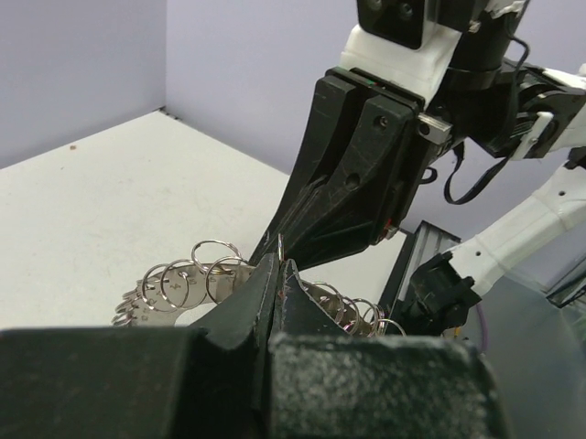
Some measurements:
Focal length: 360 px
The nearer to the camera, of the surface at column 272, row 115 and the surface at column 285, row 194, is the surface at column 285, row 194.
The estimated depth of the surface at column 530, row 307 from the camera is 0.692 m.
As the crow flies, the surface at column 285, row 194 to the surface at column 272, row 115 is 0.678 m.
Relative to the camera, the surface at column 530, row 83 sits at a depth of 0.267 m.
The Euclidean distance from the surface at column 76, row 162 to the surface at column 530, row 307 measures 0.933 m.
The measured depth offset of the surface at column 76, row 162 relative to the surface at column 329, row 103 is 0.512 m.
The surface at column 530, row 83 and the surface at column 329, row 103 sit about 0.181 m from each other.
